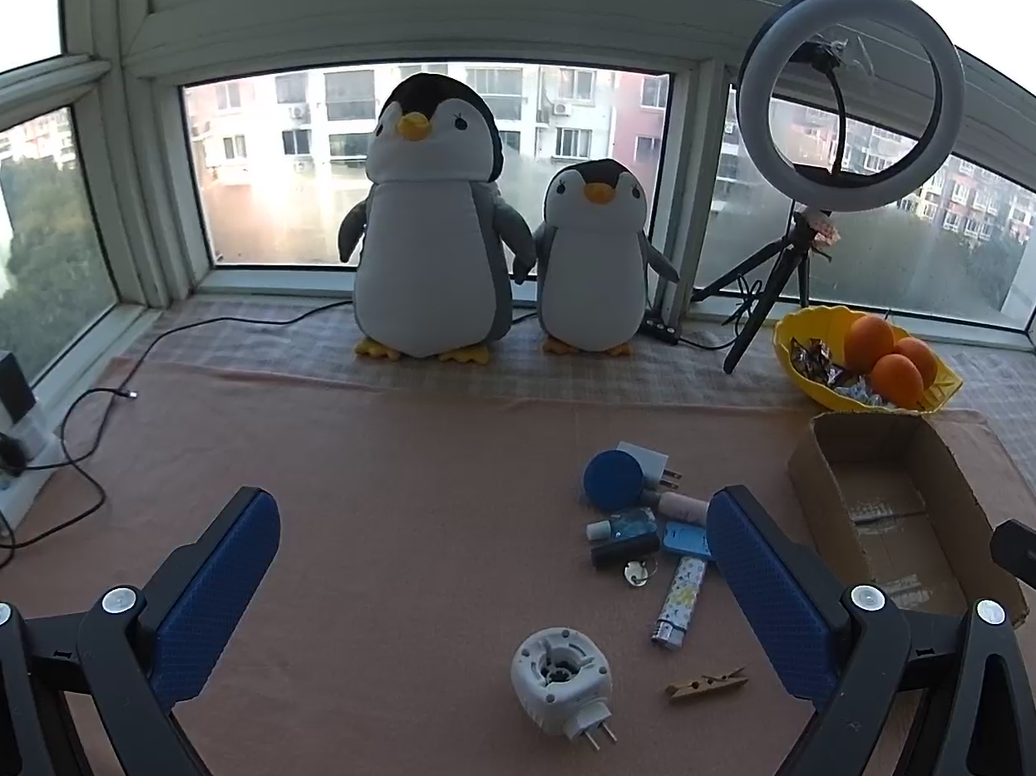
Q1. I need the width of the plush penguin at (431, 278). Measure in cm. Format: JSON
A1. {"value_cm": 19.3}

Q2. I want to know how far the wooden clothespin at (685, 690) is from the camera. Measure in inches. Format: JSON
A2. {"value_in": 10.1}

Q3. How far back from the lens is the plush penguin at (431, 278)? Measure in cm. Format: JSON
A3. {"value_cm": 51.8}

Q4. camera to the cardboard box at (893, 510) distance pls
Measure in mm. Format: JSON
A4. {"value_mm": 362}

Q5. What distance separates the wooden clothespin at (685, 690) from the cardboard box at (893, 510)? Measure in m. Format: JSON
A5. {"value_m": 0.290}

